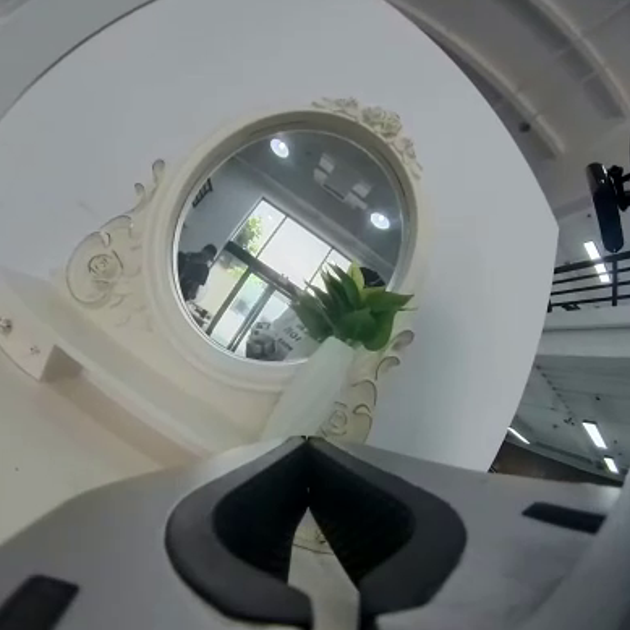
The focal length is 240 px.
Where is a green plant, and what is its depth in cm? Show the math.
Pixel: (347, 310)
Endpoints: (332, 337), (365, 278)
Span in the image = √((365 - 332)² + (337 - 278)²) = 68 px
Physical span ≈ 10.1 cm
Depth = focal length · physical span / span in the image = 240 · 10.1 / 68 = 35.6 cm
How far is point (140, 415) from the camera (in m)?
0.369
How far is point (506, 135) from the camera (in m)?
0.681
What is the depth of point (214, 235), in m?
0.436
